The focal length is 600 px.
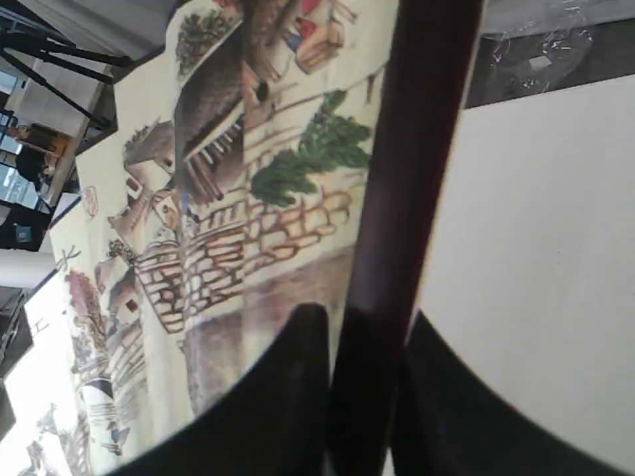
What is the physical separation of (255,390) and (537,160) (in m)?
0.289

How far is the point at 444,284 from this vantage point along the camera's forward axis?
365 millimetres

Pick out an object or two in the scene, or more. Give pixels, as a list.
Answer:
- upright maroon guard (405,164)

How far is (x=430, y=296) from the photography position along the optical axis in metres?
0.372

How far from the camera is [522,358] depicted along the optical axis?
0.295 m

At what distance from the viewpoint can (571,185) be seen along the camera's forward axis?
307 mm

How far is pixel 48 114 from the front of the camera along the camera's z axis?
2.928 metres

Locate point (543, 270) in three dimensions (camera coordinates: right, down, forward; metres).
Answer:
(0.116, 0.017, 0.305)

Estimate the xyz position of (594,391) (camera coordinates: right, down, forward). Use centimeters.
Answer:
(12.0, 6.6, 25.9)

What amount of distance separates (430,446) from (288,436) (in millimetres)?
16

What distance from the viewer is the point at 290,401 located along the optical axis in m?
0.081

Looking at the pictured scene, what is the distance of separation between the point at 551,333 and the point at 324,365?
0.217 metres

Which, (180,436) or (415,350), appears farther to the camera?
(415,350)

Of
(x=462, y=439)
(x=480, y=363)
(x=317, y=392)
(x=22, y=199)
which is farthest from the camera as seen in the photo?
(x=22, y=199)

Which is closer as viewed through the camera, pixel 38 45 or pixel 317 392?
pixel 317 392

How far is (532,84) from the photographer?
1359 millimetres

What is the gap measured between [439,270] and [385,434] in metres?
0.280

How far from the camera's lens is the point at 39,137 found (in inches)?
121.09
